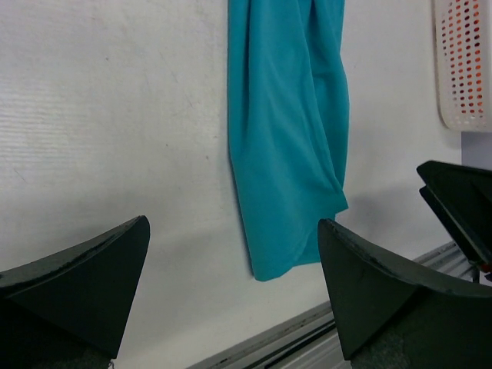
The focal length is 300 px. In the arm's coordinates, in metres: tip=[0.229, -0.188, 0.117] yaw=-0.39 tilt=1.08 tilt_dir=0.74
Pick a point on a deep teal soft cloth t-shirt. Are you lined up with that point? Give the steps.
Deep teal soft cloth t-shirt: pixel (287, 92)
Going straight down, the gripper lands at: (155, 214)
Offset right in the image: about 0.125 m
Offset up in the image: about 0.116 m
Image right, in the arm's axes = (cos(yaw), sin(yaw)) = (cos(-0.39), sin(-0.39)) = (0.925, -0.380)
Image up, in the arm's axes = (-sin(yaw), cos(yaw)) = (0.380, 0.925)
Move = offset right * image right + offset up * image up = 0.125 * (0.925, -0.380) + 0.116 * (0.380, 0.925) = (0.160, 0.060) m
Target = tip + move = (0.229, -0.188) + (0.160, 0.060) = (0.389, -0.128) m
Length of the move = sqrt(0.160^2 + 0.060^2) = 0.171 m
Lined up (within 0.02 m)? 0.171 >= 0.02, so no
